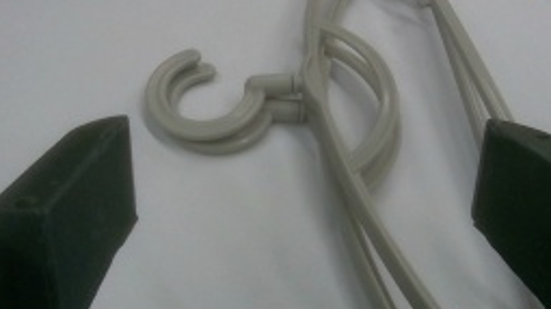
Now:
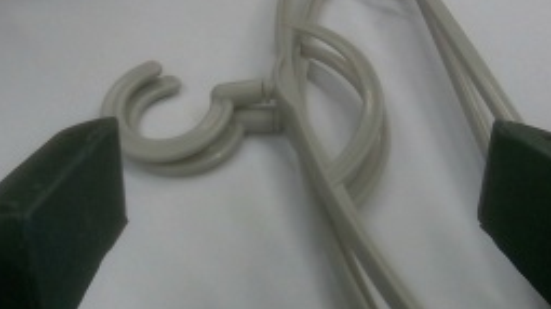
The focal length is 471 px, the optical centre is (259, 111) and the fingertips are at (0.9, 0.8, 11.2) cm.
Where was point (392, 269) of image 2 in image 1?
[398, 247]
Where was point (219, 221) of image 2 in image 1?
[247, 197]
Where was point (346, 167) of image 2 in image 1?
[363, 158]
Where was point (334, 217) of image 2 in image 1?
[350, 200]
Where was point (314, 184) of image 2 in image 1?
[333, 171]
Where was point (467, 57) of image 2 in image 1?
[475, 68]
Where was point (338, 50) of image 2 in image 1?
[359, 53]
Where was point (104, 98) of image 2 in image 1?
[148, 80]
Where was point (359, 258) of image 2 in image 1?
[370, 237]
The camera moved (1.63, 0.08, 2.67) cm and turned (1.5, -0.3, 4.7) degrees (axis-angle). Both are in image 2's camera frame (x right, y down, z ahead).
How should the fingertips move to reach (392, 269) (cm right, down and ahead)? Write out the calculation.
Match in image 1: (398, 247)
Lens distortion: small
Without the rotation = (398, 247) rotated by (-1.5, 0.3, -4.7) degrees = (413, 249)
Disparity in x = 413 - 392 = 21 px
Pixels from centre = 413 - 259 = 154 px
Depth = (focal length · move right - pixels from centre · move ahead) / disparity = (471 · 1.63 - 154 · 2.67) / 21 = (767.73 - 411.18) / 21 = 356.55 / 21 = 17.0 cm
Right of the camera = (x - centre x) · depth / focal length = (392 - 259) · 17.0 / 471 = 4.8 cm
Down from the camera = (y - centre y) · depth / focal length = (269 - 111) · 17.0 / 471 = 5.7 cm
From the fingertips = (right, down, depth) - fingertips = (4.8, 5.7, 17.0) - (0.9, 0.8, 11.2) = (3.9, 4.9, 5.8) cm
Would the fingertips close on that exact spot? no
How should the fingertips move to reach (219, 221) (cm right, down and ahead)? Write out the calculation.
Match in image 1: (247, 197)
Lens distortion: small
Without the rotation = (247, 197) rotated by (-1.5, 0.3, -4.7) degrees = (257, 210)
Disparity in x = 257 - 219 = 38 px
Pixels from centre = 257 - 259 = -2 px
Depth = (focal length · move right - pixels from centre · move ahead) / disparity = (471 · 1.63 - (-2) · 2.67) / 38 = (767.73 - (-5.34)) / 38 = 773.07 / 38 = 20.3 cm
Right of the camera = (x - centre x) · depth / focal length = (219 - 259) · 20.3 / 471 = -1.7 cm
Down from the camera = (y - centre y) · depth / focal length = (221 - 111) · 20.3 / 471 = 4.7 cm
From the fingertips = (right, down, depth) - fingertips = (-1.7, 4.7, 20.3) - (0.9, 0.8, 11.2) = (-2.6, 3.9, 9.1) cm
Would the fingertips close on that exact spot? no
